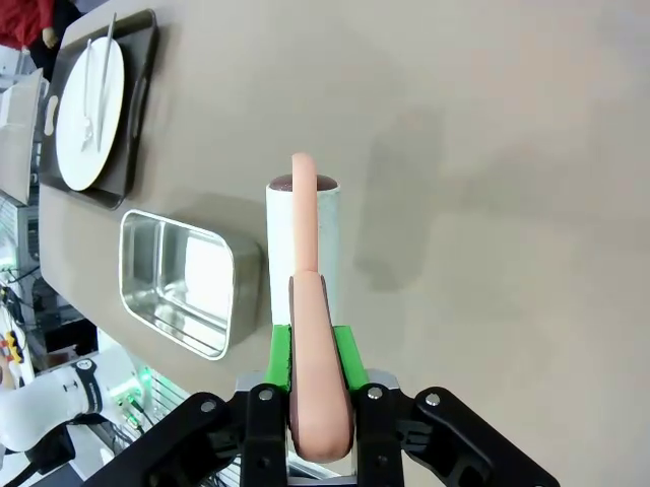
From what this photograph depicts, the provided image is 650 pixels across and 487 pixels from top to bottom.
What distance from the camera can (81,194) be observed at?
19.95 inches

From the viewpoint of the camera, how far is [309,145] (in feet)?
1.06

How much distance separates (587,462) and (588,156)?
0.873 ft

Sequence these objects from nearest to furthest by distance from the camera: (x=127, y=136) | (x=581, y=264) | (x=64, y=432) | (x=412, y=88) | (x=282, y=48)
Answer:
(x=581, y=264), (x=412, y=88), (x=282, y=48), (x=127, y=136), (x=64, y=432)

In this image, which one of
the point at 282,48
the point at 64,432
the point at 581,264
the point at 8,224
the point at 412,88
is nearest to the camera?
the point at 581,264

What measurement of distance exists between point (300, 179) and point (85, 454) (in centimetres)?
289.2

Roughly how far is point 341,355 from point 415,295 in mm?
184

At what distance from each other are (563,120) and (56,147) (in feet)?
2.64

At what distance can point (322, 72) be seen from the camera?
12.16 inches

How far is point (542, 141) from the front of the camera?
233 mm

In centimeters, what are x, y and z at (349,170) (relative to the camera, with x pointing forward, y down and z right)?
(31.0, -6.9, 2.1)

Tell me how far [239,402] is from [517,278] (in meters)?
0.23

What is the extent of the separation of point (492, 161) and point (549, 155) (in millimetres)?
46

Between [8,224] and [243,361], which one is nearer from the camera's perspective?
[243,361]

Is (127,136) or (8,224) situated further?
(8,224)

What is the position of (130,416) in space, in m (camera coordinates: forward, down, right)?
(0.703, 0.381, -0.449)

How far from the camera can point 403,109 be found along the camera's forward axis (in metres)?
0.28

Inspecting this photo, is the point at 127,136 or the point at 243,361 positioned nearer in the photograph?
the point at 243,361

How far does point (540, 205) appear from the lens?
241 mm

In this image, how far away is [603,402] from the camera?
226 millimetres

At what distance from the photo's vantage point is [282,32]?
32.2 cm

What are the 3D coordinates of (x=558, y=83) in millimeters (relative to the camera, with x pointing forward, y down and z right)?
(219, -127, 176)

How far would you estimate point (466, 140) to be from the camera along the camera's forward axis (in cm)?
26.1
